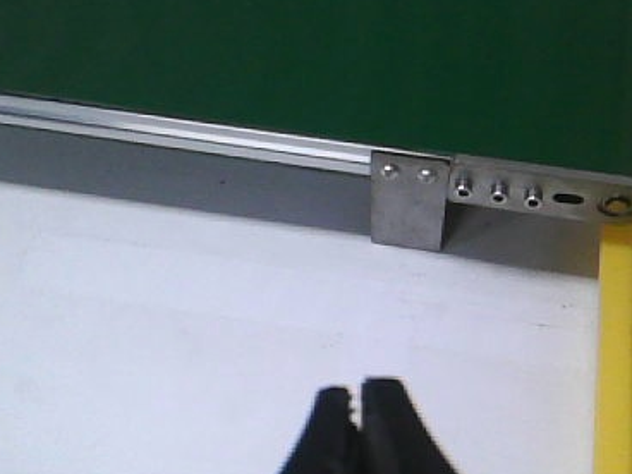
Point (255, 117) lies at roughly 35.5cm from the camera.
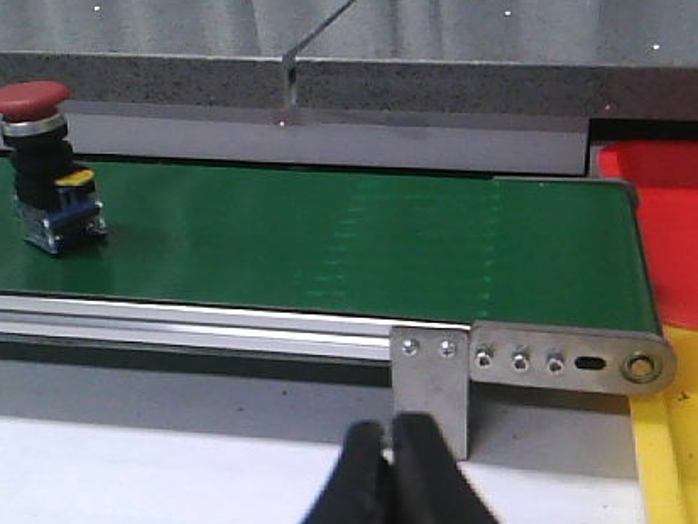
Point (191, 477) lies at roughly 36.9cm from the camera.
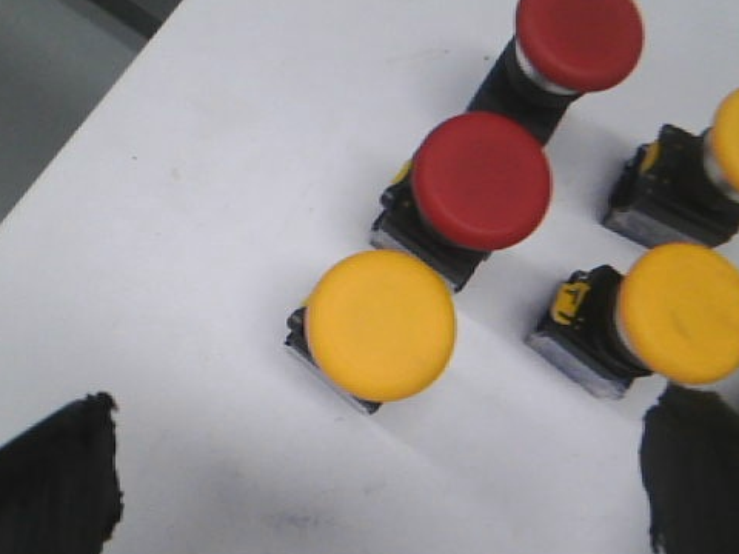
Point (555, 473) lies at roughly 26.2cm from the camera.
